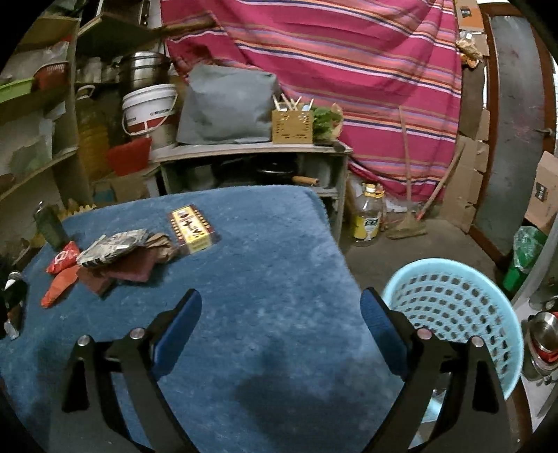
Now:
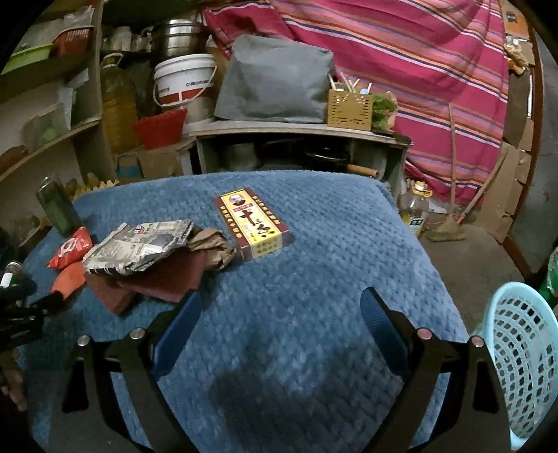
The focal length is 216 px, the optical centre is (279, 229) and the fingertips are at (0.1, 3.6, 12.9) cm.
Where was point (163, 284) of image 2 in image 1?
[130, 270]
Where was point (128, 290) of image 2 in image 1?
[108, 277]
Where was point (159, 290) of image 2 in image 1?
[127, 273]
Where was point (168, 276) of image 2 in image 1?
[133, 265]
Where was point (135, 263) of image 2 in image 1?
[112, 253]
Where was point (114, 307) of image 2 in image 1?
[98, 289]
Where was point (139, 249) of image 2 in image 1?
[114, 248]
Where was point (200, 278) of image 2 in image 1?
[152, 266]
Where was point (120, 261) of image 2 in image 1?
[102, 254]
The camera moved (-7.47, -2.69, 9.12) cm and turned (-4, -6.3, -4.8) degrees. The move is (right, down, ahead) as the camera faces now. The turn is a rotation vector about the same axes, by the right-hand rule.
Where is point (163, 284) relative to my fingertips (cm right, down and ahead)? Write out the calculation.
Match in image 1: (130, 270)
Lens distortion: large, but it has little effect on this depth
With the camera's turn undone = (130, 270) rotated by (4, 6.3, 4.8) degrees = (162, 242)
Disparity in y = 242 − 284 = -42 px
Pixels from centre = 242 − 229 = 13 px
Depth = (focal length × move down − pixels from centre × move ahead) / disparity = (216 × (-2.69) − 13 × 9.12) / (-42) = (-581.04 − 118.56) / (-42) = -699.6 / (-42) = 16.7 cm
Right of the camera ≈ -10.3 cm
Down from the camera ≈ 4.9 cm
Offset = (right, down, depth) − fingertips = (-10.3, 4.9, 16.7) − (0.1, 3.6, 12.9) = (-10.4, 1.3, 3.8) cm
Would closing now pinch that exact spot? no
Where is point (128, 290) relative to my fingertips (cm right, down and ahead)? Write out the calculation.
Match in image 1: (108, 277)
Lens distortion: large, but it has little effect on this depth
With the camera's turn undone = (108, 277) rotated by (4, 6.3, 4.8) degrees = (143, 246)
Disparity in y = 246 − 290 = -44 px
Pixels from centre = 246 − 229 = 17 px
Depth = (focal length × move down − pixels from centre × move ahead) / disparity = (216 × (-2.69) − 17 × 9.12) / (-44) = (-581.04 − 155.04) / (-44) = -736.08 / (-44) = 16.7 cm
Right of the camera ≈ -14.9 cm
Down from the camera ≈ 6.0 cm
Offset = (right, down, depth) − fingertips = (-14.9, 6.0, 16.7) − (0.1, 3.6, 12.9) = (-15.0, 2.4, 3.8) cm
Would closing now pinch that exact spot? no
